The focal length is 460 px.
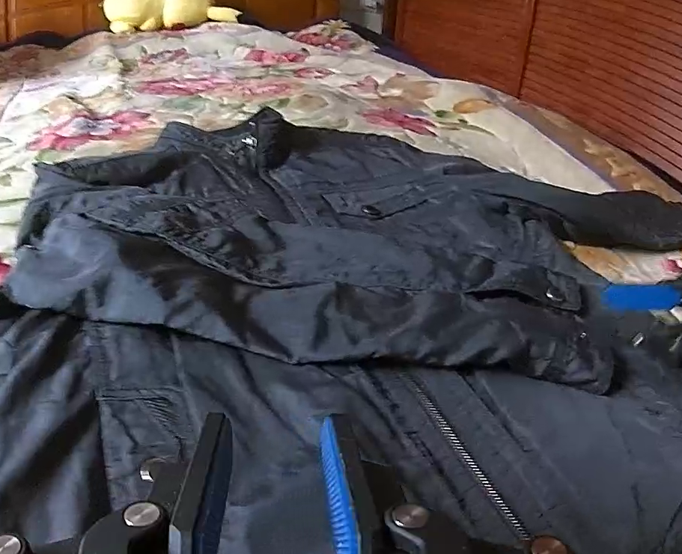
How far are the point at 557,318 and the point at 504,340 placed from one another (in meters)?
0.071

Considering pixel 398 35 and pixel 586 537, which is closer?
pixel 586 537

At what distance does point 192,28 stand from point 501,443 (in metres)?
1.554

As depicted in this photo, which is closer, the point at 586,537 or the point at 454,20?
the point at 586,537

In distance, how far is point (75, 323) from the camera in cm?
27.2

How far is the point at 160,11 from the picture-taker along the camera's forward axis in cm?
128.7

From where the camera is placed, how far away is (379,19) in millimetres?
1841

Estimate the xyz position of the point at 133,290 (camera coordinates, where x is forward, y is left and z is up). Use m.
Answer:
(0.279, 0.134, -0.008)

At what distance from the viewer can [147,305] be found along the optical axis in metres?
0.276

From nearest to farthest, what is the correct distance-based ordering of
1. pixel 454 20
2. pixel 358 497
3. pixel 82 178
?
pixel 358 497 < pixel 82 178 < pixel 454 20

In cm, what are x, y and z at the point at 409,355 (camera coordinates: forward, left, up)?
(27.8, -4.2, -4.7)

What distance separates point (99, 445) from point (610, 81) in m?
1.137

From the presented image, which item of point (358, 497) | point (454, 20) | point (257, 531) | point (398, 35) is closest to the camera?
point (358, 497)

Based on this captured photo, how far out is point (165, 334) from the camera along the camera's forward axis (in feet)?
0.907

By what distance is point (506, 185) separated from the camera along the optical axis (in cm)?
51.2

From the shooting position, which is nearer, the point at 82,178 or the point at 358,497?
the point at 358,497

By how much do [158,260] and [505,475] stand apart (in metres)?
0.266

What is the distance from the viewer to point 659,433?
242 mm

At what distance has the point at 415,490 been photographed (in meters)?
0.201

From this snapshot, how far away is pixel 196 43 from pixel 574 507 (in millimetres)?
1474

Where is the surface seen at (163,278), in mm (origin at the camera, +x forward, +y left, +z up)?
(296, 119, 0)

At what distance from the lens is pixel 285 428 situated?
0.747 ft

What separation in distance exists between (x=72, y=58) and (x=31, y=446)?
1363mm
